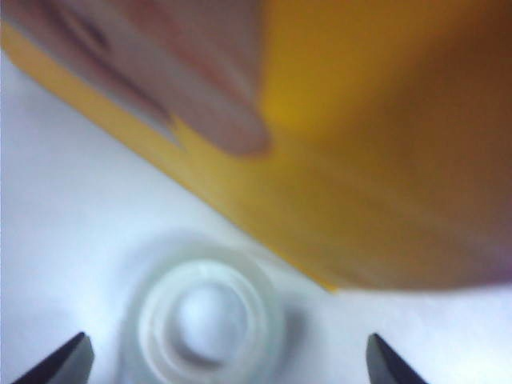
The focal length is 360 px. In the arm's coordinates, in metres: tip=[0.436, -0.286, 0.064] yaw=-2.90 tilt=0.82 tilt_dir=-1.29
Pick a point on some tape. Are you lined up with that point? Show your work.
Tape: pixel (210, 320)
Where the gripper would land if lowered straight down: (237, 332)
Offset right in the image: about -0.009 m
Offset up in the image: about 0.003 m
Image right, in the arm's axes = (cos(yaw), sin(yaw)) = (cos(-2.90), sin(-2.90)) = (-0.971, -0.239)
Image up, in the arm's axes = (-sin(yaw), cos(yaw)) = (0.239, -0.971)
Move = offset right * image right + offset up * image up = -0.009 * (-0.971, -0.239) + 0.003 * (0.239, -0.971) = (0.009, -0.001) m
Target = tip + move = (0.436, -0.286) + (0.009, -0.001) = (0.445, -0.287) m
Length of the move = sqrt(0.009^2 + (-0.001)^2) = 0.009 m
Lined up (within 0.02 m)? 0.009 < 0.02, so yes
